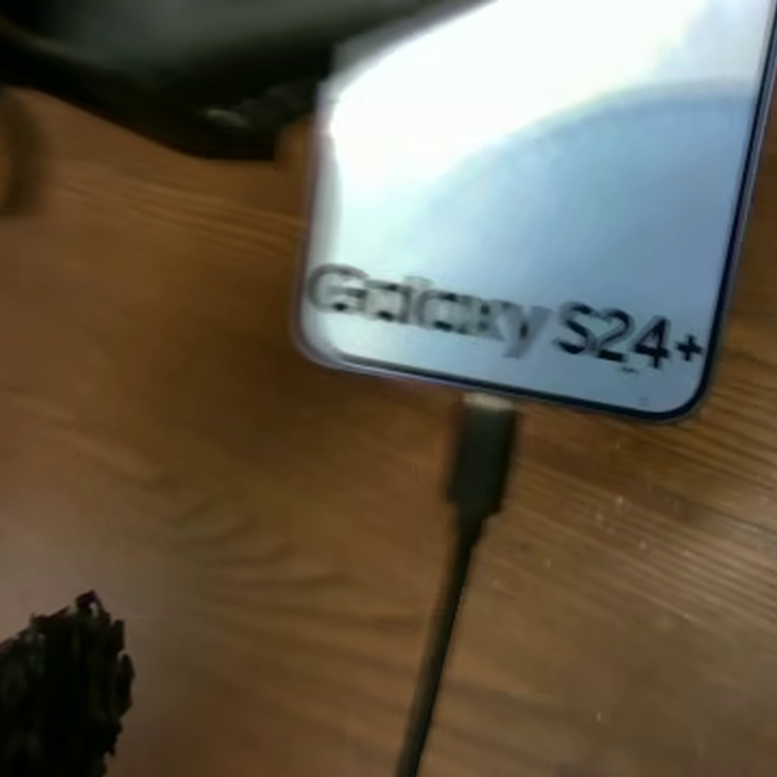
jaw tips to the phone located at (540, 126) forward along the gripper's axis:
5.1 cm
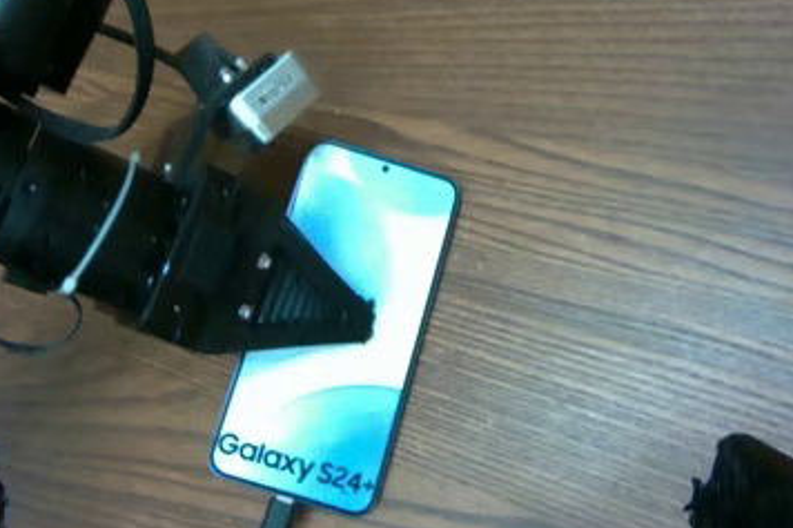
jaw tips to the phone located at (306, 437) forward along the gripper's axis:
18.3 cm
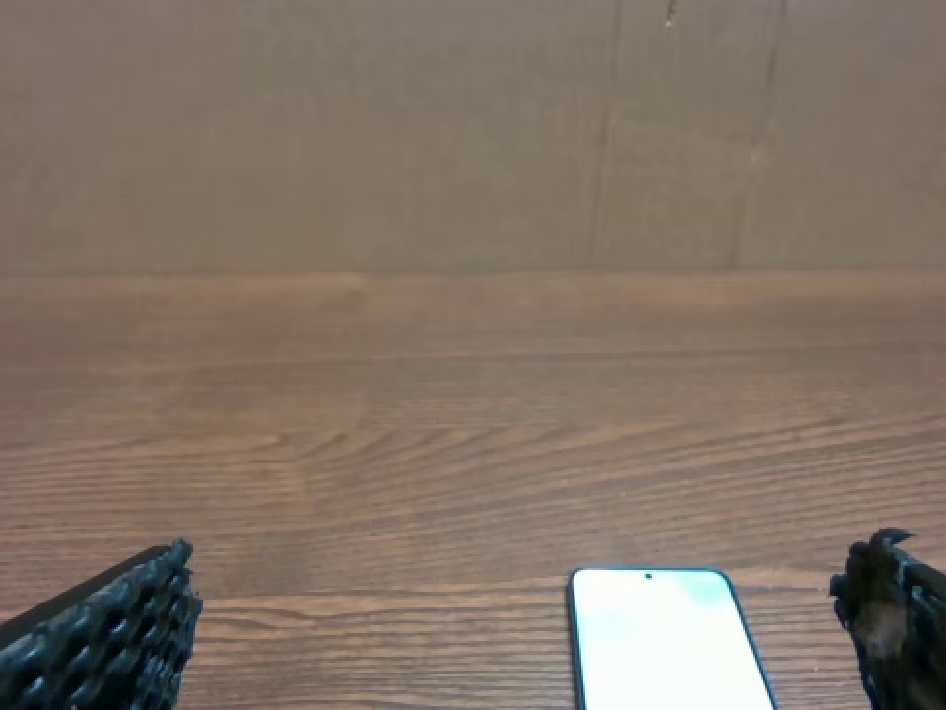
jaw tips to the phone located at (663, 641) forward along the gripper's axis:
11.9 cm
